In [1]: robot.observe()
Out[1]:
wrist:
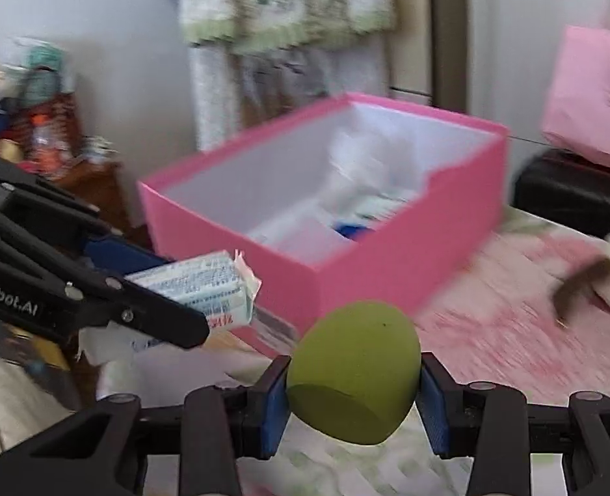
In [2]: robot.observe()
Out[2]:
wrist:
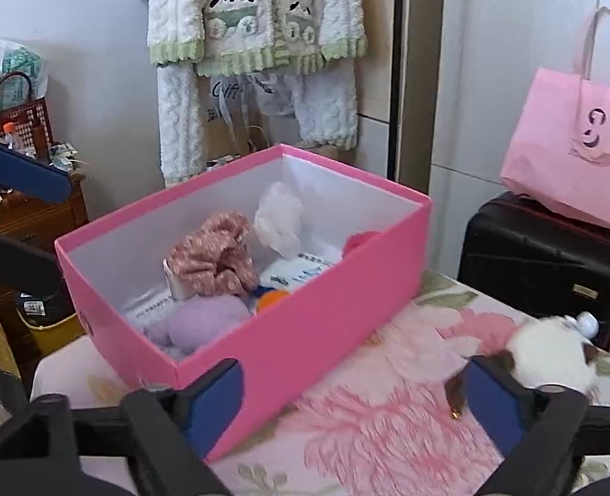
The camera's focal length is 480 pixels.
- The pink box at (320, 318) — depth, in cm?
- ~36.5 cm
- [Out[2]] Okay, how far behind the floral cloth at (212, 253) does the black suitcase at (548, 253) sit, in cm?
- ~38.7 cm
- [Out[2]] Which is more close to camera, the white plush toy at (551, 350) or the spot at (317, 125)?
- the white plush toy at (551, 350)
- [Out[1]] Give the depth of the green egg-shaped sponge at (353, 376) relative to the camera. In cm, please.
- ~11.7 cm
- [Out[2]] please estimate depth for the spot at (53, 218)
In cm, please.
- ~120.4 cm
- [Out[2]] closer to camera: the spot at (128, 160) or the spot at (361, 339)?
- the spot at (361, 339)
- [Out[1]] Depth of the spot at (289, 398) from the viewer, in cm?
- ~12.3 cm
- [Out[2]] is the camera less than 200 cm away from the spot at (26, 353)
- yes
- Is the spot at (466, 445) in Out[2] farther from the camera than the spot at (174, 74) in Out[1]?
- no
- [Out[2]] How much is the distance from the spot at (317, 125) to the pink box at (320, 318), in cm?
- ~110.1 cm
